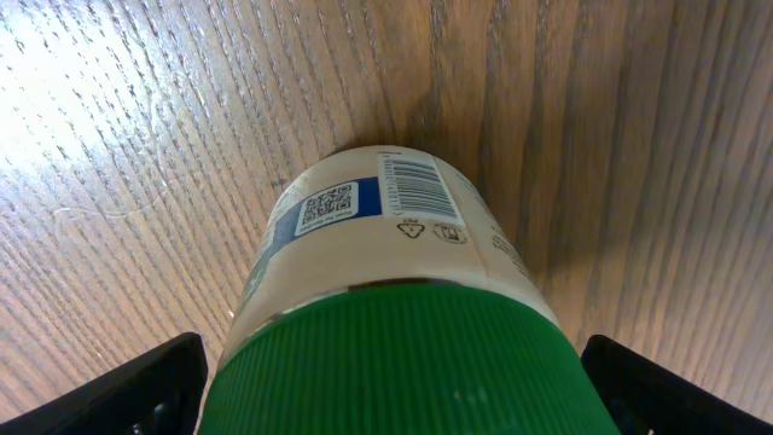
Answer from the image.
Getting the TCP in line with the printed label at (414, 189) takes 7 millimetres to the right and 39 millimetres up.
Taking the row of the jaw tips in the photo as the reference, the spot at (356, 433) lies below it.
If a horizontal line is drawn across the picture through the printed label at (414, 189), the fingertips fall below it.
